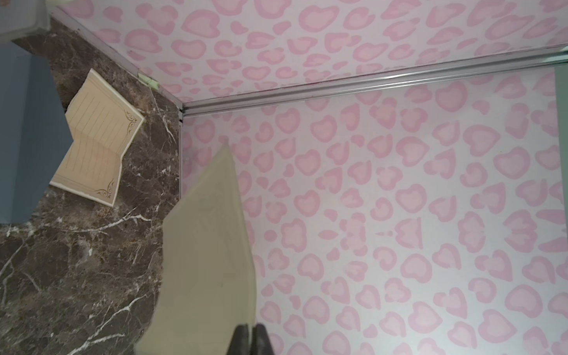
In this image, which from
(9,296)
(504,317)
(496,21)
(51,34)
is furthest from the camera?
(504,317)

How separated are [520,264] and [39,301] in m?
0.942

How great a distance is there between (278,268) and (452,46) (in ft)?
2.122

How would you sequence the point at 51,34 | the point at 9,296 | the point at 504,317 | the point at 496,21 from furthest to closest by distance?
the point at 504,317 → the point at 496,21 → the point at 51,34 → the point at 9,296

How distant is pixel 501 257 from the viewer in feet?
2.206

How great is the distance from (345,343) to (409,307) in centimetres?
18.6

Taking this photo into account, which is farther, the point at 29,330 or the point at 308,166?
the point at 308,166

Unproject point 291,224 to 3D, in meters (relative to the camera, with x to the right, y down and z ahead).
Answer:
(0.016, 0.127, 0.747)

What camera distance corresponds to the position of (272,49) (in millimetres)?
579

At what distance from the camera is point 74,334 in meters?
0.358

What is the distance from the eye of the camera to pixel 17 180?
0.296 meters

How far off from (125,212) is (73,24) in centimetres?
32.0

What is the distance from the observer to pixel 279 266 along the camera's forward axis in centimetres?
74.3

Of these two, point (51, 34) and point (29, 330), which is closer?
point (29, 330)

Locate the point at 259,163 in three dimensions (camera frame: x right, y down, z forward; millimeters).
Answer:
(-78, -37, 773)

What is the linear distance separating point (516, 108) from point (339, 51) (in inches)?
17.17

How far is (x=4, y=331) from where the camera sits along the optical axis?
0.269 meters

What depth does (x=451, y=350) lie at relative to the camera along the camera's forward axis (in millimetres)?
670

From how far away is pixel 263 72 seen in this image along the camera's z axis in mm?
662

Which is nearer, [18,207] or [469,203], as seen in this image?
[18,207]

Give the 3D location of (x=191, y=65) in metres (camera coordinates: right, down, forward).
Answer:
(-0.219, -0.244, 0.600)

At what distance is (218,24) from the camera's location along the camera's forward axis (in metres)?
0.485

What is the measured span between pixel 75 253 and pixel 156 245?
21.1 cm
